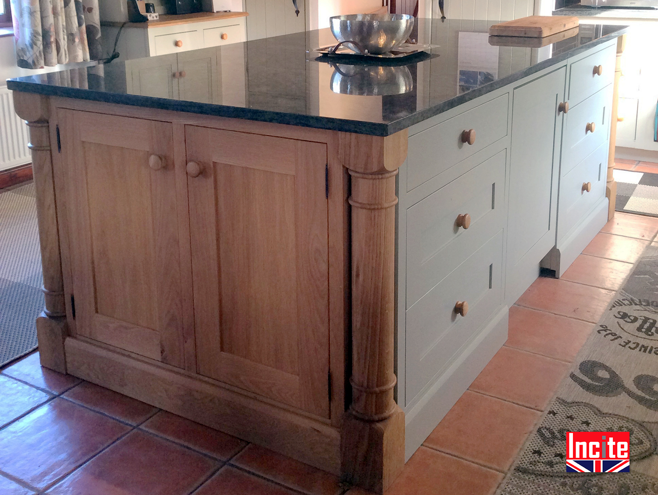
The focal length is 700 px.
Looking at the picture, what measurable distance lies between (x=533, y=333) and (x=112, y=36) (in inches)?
125

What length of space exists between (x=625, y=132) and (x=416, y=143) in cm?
329

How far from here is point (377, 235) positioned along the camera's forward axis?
1400 millimetres

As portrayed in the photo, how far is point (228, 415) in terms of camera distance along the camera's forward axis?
5.77ft

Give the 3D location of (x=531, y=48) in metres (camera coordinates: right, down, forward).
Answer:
(0.65, -0.64, 2.26)

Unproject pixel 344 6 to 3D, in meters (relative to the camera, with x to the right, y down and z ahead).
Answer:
(0.14, -2.16, 6.30)

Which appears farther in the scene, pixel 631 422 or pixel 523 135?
pixel 523 135

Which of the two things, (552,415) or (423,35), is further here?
(423,35)

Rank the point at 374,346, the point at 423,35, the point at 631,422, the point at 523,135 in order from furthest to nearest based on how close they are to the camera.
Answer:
the point at 423,35
the point at 523,135
the point at 631,422
the point at 374,346

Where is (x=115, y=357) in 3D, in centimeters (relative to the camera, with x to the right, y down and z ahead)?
(-59, 30, 194)

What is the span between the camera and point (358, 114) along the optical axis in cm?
137

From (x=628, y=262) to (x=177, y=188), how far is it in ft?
6.54

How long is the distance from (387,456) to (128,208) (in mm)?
874

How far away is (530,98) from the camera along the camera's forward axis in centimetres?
213

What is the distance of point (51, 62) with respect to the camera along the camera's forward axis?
12.7 ft

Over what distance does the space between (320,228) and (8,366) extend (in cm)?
121

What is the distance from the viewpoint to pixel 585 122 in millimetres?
2738

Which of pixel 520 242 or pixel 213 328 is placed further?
pixel 520 242

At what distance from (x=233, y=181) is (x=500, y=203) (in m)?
0.84

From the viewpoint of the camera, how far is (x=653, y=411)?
1.85 meters

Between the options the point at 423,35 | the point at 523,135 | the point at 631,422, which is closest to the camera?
the point at 631,422

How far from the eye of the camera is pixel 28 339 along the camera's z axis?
226 cm

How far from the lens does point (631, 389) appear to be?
1962mm
